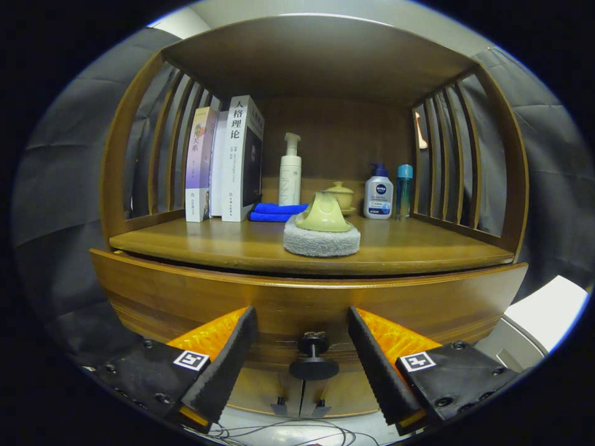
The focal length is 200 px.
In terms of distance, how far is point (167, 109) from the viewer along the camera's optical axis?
244 mm

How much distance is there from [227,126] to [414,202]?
1.558 feet

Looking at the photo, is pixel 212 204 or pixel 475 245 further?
pixel 212 204

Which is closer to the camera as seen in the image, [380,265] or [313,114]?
[380,265]

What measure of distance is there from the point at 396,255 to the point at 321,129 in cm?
43.5

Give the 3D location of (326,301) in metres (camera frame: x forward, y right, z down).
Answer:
(0.131, 0.020, 0.063)

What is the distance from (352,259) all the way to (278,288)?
0.234 feet

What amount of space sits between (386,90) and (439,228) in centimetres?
39.3

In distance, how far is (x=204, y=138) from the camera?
0.30m

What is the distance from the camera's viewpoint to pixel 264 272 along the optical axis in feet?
0.53

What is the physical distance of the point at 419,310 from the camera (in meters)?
0.13

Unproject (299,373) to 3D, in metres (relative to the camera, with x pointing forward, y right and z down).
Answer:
(0.095, 0.000, 0.111)

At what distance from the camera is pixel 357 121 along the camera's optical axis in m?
0.46

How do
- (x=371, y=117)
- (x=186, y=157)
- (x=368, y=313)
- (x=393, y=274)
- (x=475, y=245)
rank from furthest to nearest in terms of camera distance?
(x=371, y=117) > (x=186, y=157) > (x=475, y=245) > (x=393, y=274) > (x=368, y=313)

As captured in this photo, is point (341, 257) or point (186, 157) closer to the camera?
point (341, 257)

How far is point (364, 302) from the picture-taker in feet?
0.42

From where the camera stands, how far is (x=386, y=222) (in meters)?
0.38

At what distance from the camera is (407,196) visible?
399 mm

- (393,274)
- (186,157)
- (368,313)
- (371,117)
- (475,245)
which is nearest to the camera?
(368,313)

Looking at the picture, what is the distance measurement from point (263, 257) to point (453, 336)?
0.724 ft

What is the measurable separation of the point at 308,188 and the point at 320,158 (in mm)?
95

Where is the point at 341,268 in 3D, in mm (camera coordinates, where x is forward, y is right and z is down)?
(155, 35, 41)

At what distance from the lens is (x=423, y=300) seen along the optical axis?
127mm
